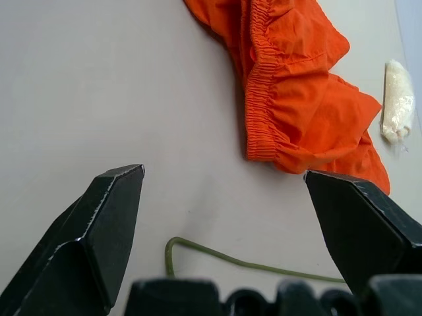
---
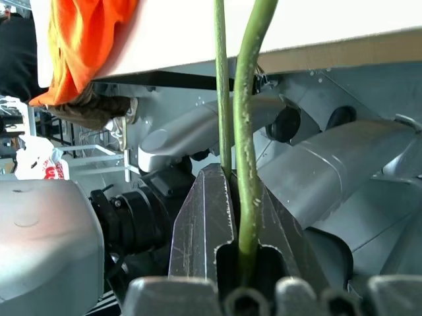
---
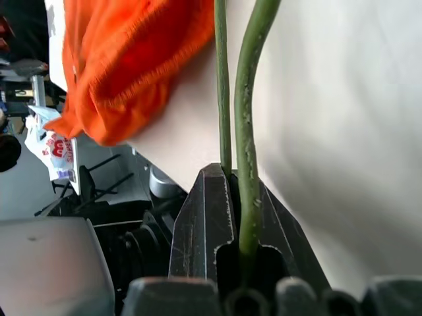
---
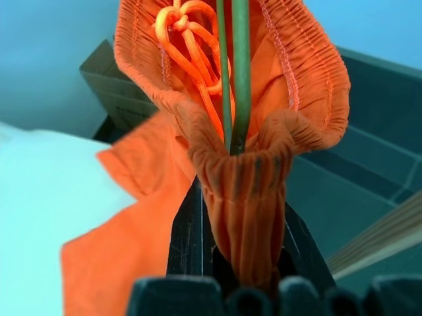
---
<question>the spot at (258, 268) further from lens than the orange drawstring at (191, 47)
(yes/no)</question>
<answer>No.</answer>
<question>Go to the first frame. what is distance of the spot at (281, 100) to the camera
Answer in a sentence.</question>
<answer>Measured from the camera, the spot at (281, 100) is 21.5 centimeters away.</answer>
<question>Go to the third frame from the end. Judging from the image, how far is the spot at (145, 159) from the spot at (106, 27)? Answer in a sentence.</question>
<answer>distance from the spot at (145, 159) to the spot at (106, 27) is roughly 23.7 centimeters</answer>
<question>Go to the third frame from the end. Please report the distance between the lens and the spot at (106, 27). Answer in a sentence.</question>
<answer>The depth of the spot at (106, 27) is 23.9 centimeters.</answer>
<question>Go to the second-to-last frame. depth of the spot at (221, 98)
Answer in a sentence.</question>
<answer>Judging by eye, the spot at (221, 98) is 8.2 centimeters from the camera.</answer>
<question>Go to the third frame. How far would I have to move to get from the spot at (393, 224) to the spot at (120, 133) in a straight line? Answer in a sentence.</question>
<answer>The straight-line distance between the spot at (393, 224) and the spot at (120, 133) is 15.6 centimeters.</answer>
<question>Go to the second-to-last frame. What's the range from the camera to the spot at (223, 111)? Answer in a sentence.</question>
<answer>The spot at (223, 111) sits 8.3 centimeters from the camera.</answer>
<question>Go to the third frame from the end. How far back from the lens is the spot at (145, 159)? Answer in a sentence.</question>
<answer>From the lens, the spot at (145, 159) is about 44.1 centimeters away.</answer>
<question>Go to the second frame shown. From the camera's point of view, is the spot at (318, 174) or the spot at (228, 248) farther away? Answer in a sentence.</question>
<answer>Of the two, the spot at (228, 248) and the spot at (318, 174), the farther is the spot at (318, 174).</answer>
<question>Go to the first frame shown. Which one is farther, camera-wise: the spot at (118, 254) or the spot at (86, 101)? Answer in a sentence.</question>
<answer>Of the spot at (118, 254) and the spot at (86, 101), the more distant from the viewpoint is the spot at (86, 101).</answer>
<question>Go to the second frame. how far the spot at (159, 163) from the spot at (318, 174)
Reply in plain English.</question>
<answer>Straight-line distance, the spot at (159, 163) to the spot at (318, 174): 24.6 centimeters.</answer>
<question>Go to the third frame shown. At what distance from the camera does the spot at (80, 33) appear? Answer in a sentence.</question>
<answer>Measured from the camera, the spot at (80, 33) is 23.4 centimeters away.</answer>
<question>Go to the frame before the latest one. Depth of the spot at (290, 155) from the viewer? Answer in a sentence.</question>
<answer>The z-distance from the camera to the spot at (290, 155) is 10.5 centimeters.</answer>
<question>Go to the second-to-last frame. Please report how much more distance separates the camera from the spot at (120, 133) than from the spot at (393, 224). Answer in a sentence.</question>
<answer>Taking the spot at (393, 224) as the reference, the spot at (120, 133) is farther away by 9.4 centimeters.</answer>
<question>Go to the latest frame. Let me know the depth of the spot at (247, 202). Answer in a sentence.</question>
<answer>The camera sees the spot at (247, 202) at a depth of 6.0 centimeters.</answer>
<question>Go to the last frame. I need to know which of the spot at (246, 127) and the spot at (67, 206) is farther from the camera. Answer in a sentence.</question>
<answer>Measured from the camera, the farther of the spot at (246, 127) and the spot at (67, 206) is the spot at (67, 206).</answer>
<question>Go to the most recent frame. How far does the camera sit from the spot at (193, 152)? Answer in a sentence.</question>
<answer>The camera depth at the spot at (193, 152) is 6.2 centimeters.</answer>
